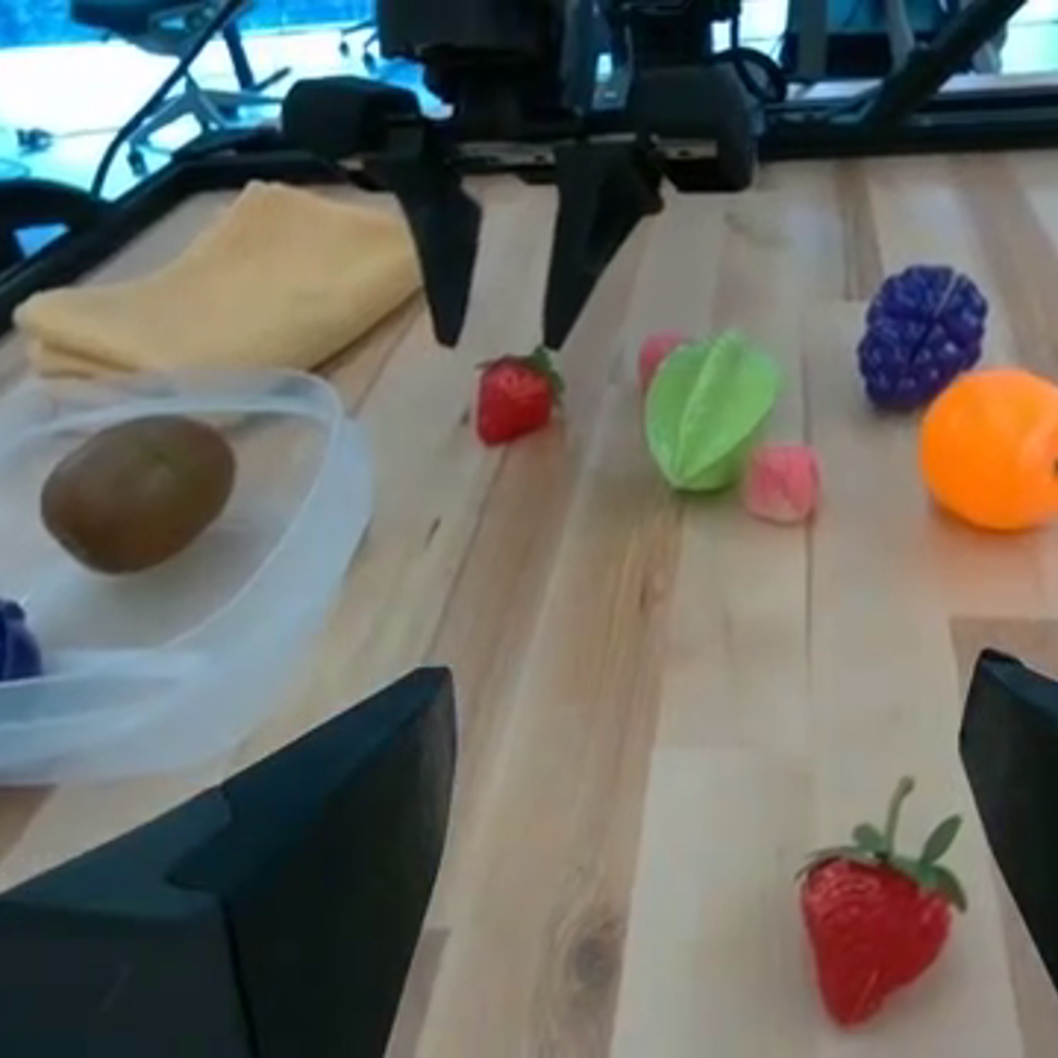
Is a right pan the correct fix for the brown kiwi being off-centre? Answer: no
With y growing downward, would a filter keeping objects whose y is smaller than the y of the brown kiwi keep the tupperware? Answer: no
